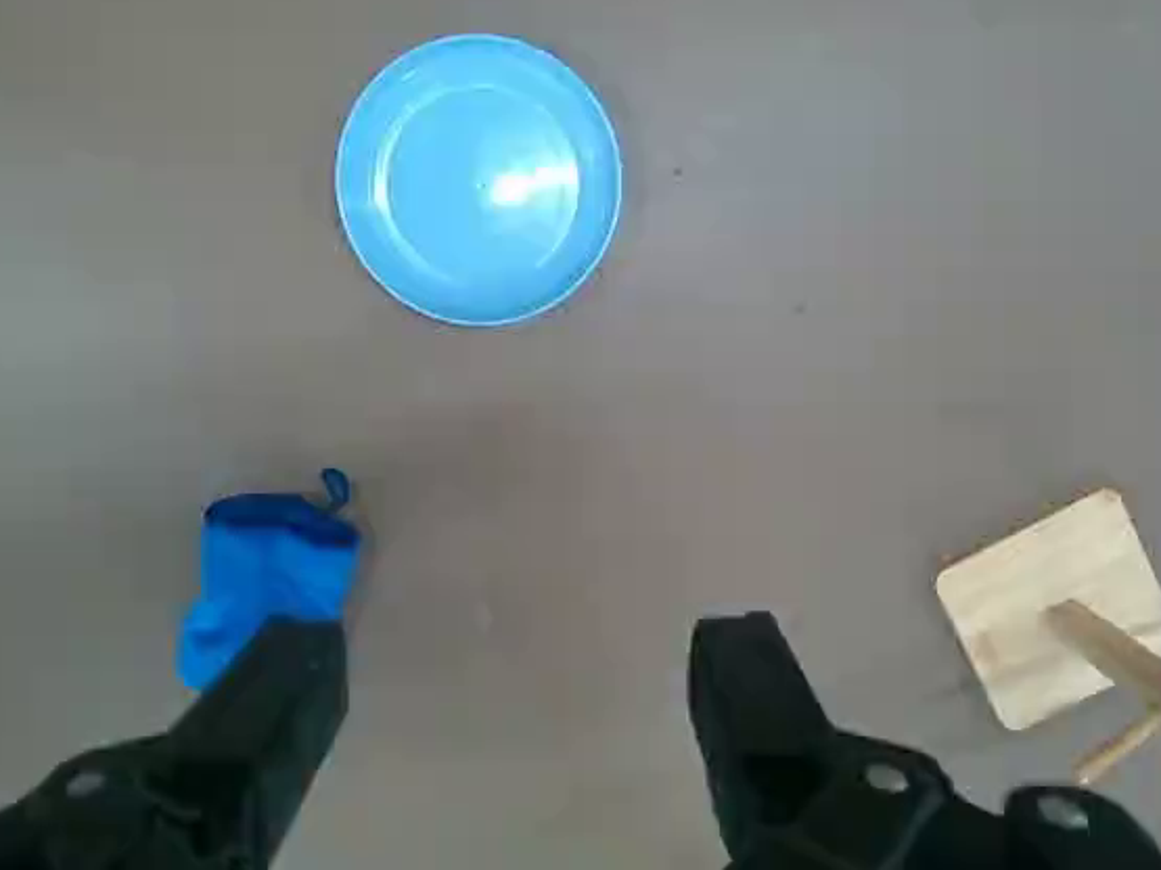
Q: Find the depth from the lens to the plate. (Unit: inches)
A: Approximately 22.6 in.
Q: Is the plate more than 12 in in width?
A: Nope
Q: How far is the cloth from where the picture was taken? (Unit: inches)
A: Roughly 23.2 in.
